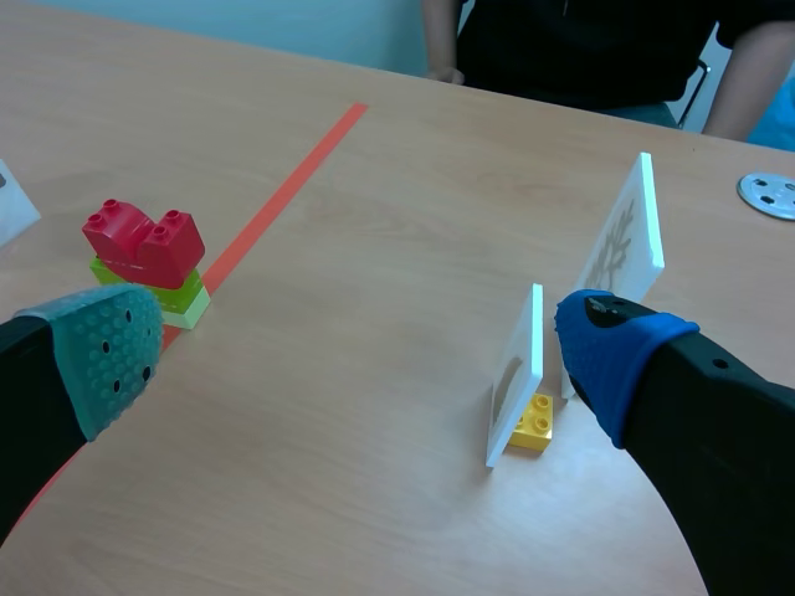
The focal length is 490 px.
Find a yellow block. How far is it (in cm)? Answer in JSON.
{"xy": [534, 428], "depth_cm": 31.6}
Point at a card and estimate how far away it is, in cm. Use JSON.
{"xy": [519, 371], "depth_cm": 26.4}
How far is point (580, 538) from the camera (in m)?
0.29
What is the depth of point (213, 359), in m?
0.37
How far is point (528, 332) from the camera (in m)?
0.27
